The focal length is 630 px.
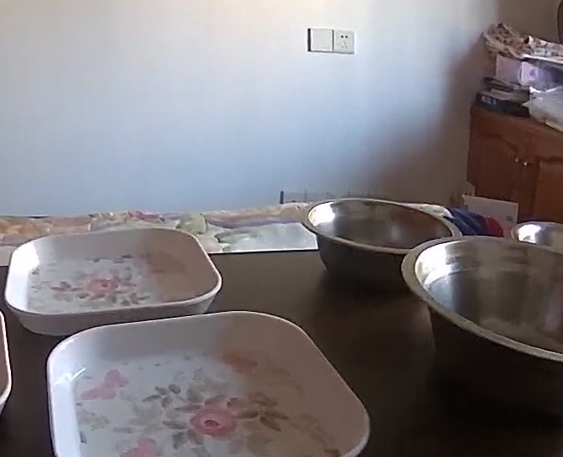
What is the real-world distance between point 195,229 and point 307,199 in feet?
3.261

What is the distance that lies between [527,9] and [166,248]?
7.555 feet

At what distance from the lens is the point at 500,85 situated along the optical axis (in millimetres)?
2218

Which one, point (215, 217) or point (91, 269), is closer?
point (91, 269)

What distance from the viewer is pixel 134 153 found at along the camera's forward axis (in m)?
2.139

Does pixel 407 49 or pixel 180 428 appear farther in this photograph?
pixel 407 49

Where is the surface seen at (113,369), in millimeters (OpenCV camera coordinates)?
(-94, 79, 336)

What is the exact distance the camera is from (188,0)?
2.032 m

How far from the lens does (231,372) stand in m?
0.342

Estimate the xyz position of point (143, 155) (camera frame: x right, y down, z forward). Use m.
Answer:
(-0.472, -0.260, 2.150)

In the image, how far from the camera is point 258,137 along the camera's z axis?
7.308ft

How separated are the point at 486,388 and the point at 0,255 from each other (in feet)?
3.698

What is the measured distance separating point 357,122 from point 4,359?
2.081m

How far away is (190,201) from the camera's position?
7.348ft

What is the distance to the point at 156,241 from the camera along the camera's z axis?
0.507m

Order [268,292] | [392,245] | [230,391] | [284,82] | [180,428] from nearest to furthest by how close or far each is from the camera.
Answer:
[180,428]
[230,391]
[268,292]
[392,245]
[284,82]

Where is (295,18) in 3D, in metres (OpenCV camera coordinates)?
(0.075, -0.743, 2.132)

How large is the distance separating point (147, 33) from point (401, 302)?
180.6 cm

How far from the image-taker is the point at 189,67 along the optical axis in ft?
6.886

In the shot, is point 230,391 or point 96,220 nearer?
point 230,391

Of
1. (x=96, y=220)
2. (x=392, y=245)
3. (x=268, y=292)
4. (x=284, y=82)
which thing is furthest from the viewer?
(x=284, y=82)

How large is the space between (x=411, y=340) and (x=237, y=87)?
1854mm

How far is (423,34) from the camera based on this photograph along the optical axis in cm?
224.8
